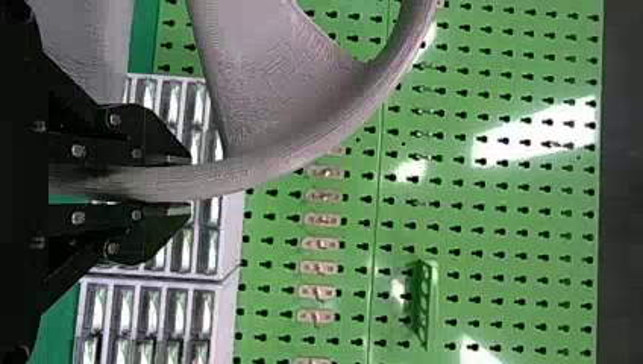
> Camera-to-spot at pixel [586, 229] range?
0.704 metres
> How far back from the lens is the spot at pixel [219, 331]?
0.535 metres
> Please report the distance between the lens and the spot at pixel [451, 176].
0.698 metres
